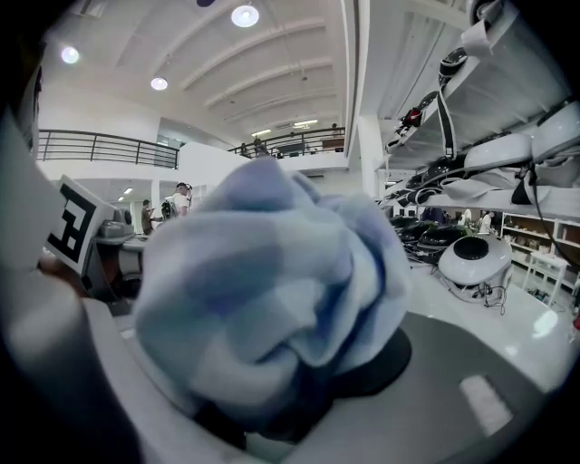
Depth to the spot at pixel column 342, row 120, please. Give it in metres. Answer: 4.42 meters
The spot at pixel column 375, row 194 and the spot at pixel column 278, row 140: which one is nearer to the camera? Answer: the spot at pixel column 375, row 194
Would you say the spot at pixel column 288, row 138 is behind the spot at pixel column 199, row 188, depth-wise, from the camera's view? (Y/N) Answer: Y
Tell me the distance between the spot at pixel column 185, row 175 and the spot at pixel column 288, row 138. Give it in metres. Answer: 3.58 meters
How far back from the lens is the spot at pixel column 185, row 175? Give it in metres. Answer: 3.43 meters
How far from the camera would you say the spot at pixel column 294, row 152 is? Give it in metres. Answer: 4.20 meters
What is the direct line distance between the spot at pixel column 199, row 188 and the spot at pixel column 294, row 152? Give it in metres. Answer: 3.09 meters
